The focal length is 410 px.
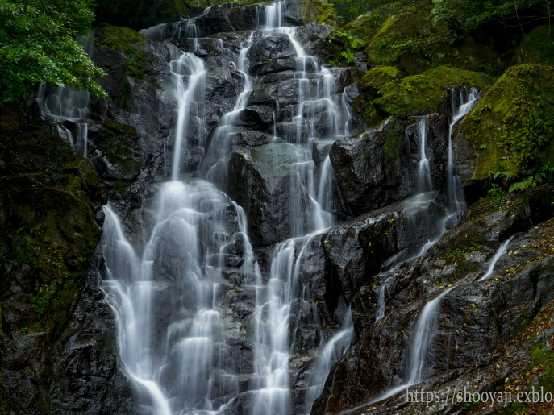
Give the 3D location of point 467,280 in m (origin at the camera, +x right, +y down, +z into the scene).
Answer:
(3.22, 1.24, 7.11)

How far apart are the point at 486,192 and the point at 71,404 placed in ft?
31.9

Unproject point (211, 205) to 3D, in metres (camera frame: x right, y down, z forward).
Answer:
(-1.98, -0.07, 12.47)

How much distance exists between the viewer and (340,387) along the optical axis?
7.25 metres

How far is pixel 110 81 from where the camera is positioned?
1481 centimetres

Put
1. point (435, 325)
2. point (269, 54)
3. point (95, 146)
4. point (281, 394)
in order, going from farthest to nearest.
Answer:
point (269, 54), point (95, 146), point (281, 394), point (435, 325)

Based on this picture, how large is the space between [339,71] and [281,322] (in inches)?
417

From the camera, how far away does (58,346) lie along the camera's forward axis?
8214 millimetres

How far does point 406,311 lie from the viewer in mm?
7108

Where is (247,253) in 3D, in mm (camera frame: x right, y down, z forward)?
(-840, 1287, 11591)

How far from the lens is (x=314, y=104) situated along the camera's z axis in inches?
570

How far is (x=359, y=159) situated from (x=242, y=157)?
3.67 m

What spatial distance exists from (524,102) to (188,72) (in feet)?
39.8

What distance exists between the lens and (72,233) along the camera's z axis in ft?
30.3

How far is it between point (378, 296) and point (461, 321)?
239 centimetres

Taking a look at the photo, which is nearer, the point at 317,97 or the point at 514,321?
the point at 514,321

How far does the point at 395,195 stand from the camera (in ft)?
36.8

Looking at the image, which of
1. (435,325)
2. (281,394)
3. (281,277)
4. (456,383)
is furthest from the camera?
(281,277)

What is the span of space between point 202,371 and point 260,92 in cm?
1023

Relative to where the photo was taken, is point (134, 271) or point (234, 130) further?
point (234, 130)

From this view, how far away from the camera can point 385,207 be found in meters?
10.7

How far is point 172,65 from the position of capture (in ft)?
54.9

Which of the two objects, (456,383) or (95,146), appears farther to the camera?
(95,146)
